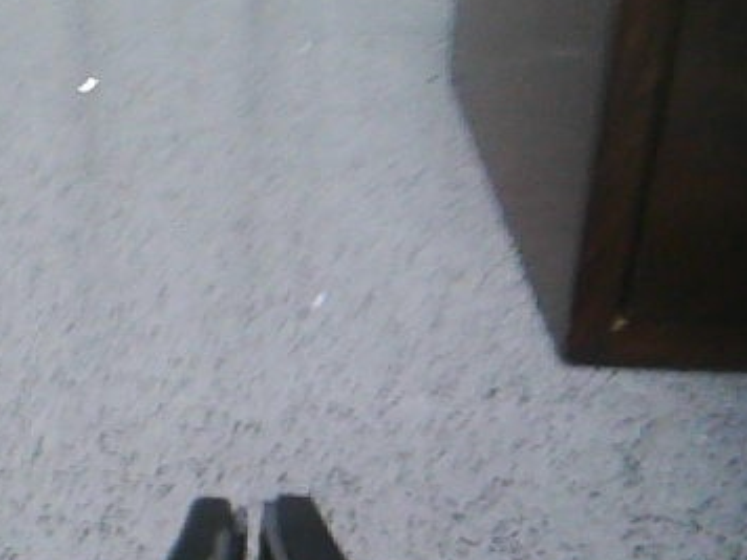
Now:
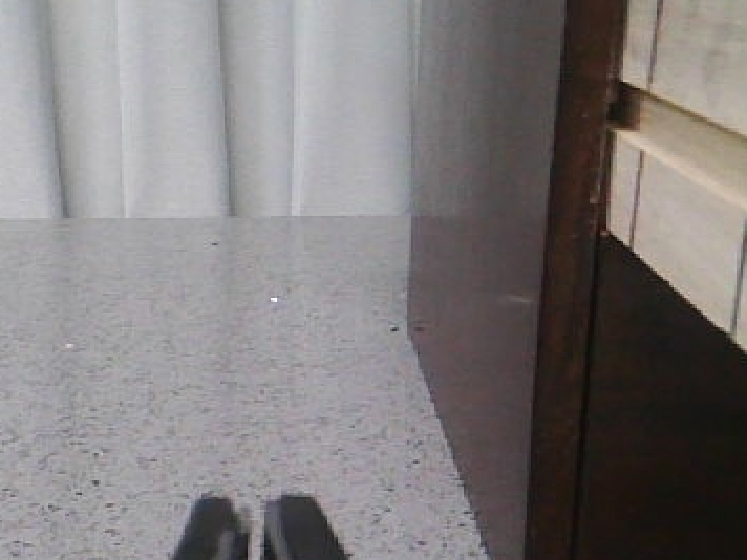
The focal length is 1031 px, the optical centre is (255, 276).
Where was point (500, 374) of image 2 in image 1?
[564, 90]
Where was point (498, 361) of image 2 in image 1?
[562, 77]
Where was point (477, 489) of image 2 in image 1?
[522, 224]
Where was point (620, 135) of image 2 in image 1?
out of view
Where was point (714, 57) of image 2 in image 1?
out of view
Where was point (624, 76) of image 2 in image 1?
out of view
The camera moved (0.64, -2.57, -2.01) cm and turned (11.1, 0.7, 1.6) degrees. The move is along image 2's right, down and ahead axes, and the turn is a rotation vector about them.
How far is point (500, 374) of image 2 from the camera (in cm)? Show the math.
Match in image 1: (564, 90)
Lens distortion: small
Corrected for the turn = (564, 90) rotated by (-11.1, -0.7, -1.6) degrees = (543, 284)
Shift in y = 284 - 374 = -90 px
Pixels from centre = 284 - 276 = 8 px
Depth = (focal length · move down - pixels from centre · move ahead) / shift = (1031 · (-2.57) - 8 · (-2.01)) / (-90) = (-2649.67 - (-16.08)) / (-90) = -2633.59 / (-90) = 29.3 cm
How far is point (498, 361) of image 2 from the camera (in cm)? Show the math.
Match in image 1: (562, 77)
Lens distortion: small
Corrected for the turn = (562, 77) rotated by (-11.1, -0.7, -1.6) degrees = (540, 271)
Shift in y = 271 - 361 = -90 px
Pixels from centre = 271 - 276 = -5 px
Depth = (focal length · move down - pixels from centre · move ahead) / shift = (1031 · (-2.57) - (-5) · (-2.01)) / (-90) = (-2649.67 - 10.05) / (-90) = -2659.72 / (-90) = 29.6 cm
